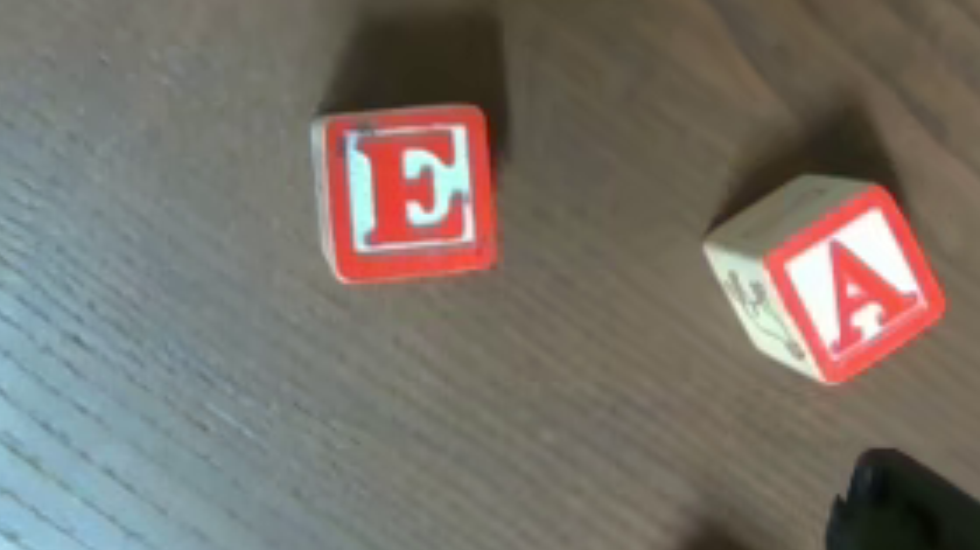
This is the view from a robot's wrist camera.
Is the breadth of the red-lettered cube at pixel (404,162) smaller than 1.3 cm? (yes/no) No.
